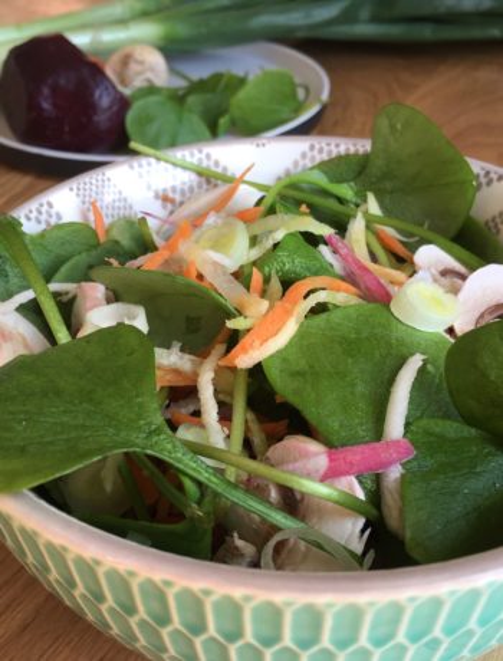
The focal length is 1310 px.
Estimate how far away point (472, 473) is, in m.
0.33
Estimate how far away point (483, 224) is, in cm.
44.8
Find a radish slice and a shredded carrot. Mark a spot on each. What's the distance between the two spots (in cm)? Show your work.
Radish slice: at (393, 431), depth ≈ 34.1 cm
Shredded carrot: at (283, 315), depth ≈ 36.1 cm
Difference in the image plane ≈ 4.1 cm
Depth difference = 36.1 - 34.1 = 2.0 cm
Distance = sqrt(difference in the image plane^2 + depth difference^2) = sqrt(4.1^2 + 2.0^2) = 4.6 cm
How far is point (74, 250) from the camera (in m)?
0.42
